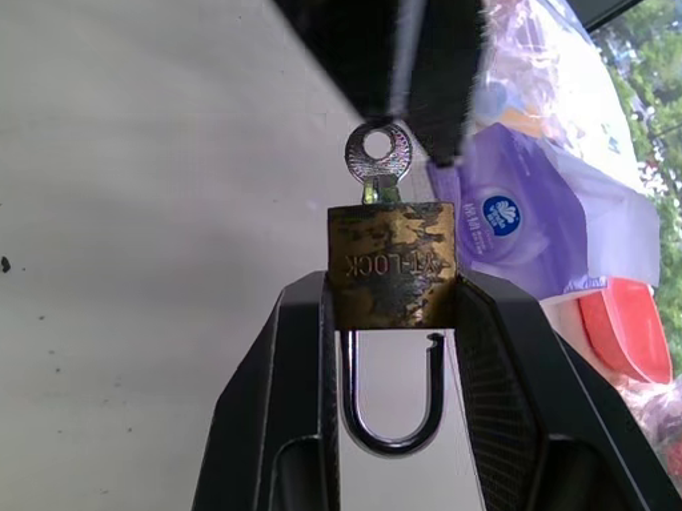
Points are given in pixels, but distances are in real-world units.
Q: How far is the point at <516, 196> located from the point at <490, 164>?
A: 0.025 metres
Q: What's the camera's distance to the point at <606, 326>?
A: 0.395 metres
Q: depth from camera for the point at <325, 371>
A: 0.070 metres
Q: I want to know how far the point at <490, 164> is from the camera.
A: 0.305 metres
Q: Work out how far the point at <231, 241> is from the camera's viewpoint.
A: 0.216 metres
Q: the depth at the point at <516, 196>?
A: 0.294 metres
